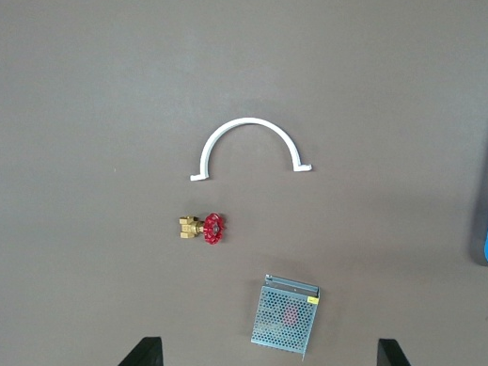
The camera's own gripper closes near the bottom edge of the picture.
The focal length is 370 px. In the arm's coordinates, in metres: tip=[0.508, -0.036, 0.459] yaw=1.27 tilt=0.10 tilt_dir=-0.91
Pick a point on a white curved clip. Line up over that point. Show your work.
White curved clip: pixel (299, 167)
Spot straight below the gripper: (302, 210)
Offset right in the picture ~ -0.004 m
Offset up in the picture ~ 0.073 m
Picture right, in the arm's axes = (cos(yaw), sin(yaw)) = (cos(1.27), sin(1.27)) = (0.296, 0.955)
Picture up, in the arm's axes = (-sin(yaw), cos(yaw)) = (-0.955, 0.296)
Move = offset right * picture right + offset up * picture up = -0.004 * (0.296, 0.955) + 0.073 * (-0.955, 0.296) = (-0.071, 0.018) m
Goal = tip + move = (0.508, -0.036) + (-0.071, 0.018) = (0.437, -0.018) m
Distance to move = sqrt((-0.071)**2 + 0.018**2) = 0.073 m
Lined up before the move (within 0.02 m)? 0.073 >= 0.02, so no
